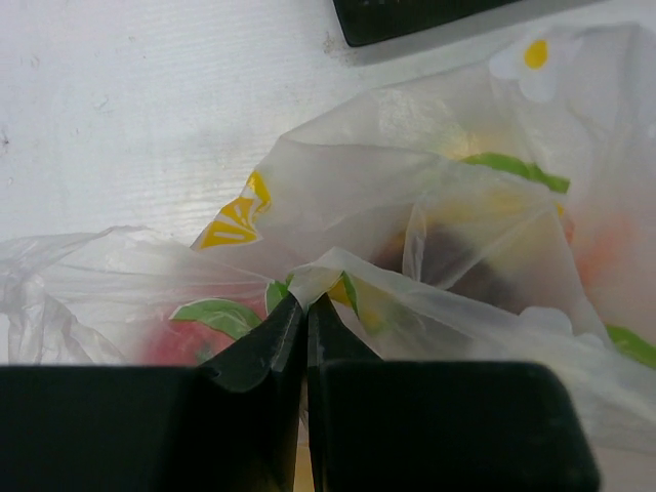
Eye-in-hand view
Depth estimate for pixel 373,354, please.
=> approx. 87 millimetres
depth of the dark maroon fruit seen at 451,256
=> approx. 185 millimetres
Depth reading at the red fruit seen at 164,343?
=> approx. 187 millimetres
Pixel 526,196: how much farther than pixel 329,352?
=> approx. 96 millimetres
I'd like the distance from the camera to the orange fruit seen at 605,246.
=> approx. 209 millimetres
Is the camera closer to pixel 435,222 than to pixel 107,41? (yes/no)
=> yes
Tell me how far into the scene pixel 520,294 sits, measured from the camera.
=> approx. 193 millimetres
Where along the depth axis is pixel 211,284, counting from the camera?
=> approx. 192 millimetres
